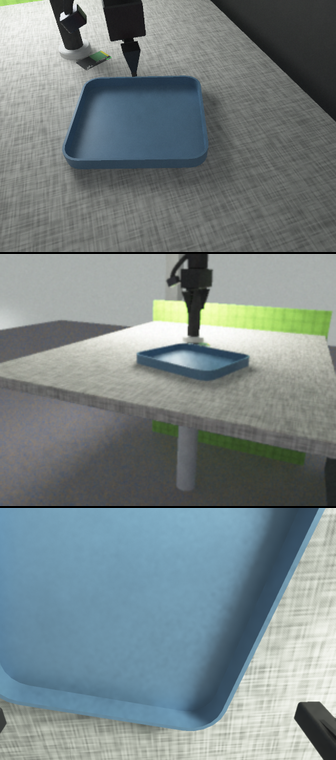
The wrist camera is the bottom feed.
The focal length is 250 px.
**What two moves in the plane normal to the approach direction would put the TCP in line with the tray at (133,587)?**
0.012 m to the left and 0.003 m up.

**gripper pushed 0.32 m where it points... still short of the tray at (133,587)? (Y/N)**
N.

